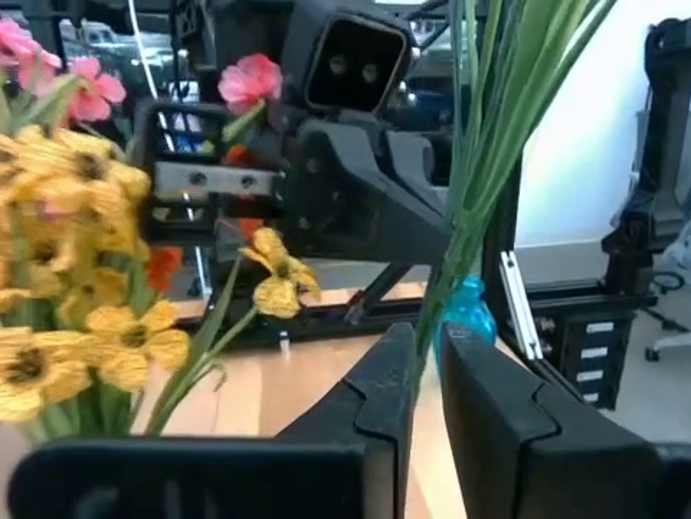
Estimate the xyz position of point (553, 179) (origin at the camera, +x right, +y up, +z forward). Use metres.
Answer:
(1.445, 0.554, 3.160)

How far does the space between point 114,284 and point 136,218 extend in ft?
0.088

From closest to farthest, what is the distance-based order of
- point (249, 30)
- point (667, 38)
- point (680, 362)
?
point (249, 30) → point (667, 38) → point (680, 362)

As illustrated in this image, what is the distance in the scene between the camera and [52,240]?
0.513 ft

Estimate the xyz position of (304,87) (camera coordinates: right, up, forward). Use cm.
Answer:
(-1.8, 7.8, 21.4)

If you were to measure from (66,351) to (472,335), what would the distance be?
12.4 cm

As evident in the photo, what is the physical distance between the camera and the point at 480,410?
7.2 centimetres

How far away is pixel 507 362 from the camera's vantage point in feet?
0.265

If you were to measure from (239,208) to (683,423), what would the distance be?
2.176 m

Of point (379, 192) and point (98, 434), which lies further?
point (98, 434)

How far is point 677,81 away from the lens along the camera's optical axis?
60.9 centimetres

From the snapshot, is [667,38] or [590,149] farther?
[590,149]

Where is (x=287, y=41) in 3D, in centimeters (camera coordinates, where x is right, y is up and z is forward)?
(-2.8, 10.7, 23.0)

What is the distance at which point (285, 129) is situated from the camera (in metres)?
0.211

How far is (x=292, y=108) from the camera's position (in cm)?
21.7

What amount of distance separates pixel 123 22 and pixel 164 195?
0.884 meters

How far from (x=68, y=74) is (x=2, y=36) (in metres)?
0.030

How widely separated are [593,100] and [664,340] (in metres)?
1.596

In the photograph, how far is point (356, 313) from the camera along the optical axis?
65.2cm

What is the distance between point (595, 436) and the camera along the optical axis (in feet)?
0.184

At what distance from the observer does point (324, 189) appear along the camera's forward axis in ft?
0.640

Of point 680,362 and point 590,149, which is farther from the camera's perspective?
point 590,149

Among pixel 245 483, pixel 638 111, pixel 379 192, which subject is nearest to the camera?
pixel 245 483
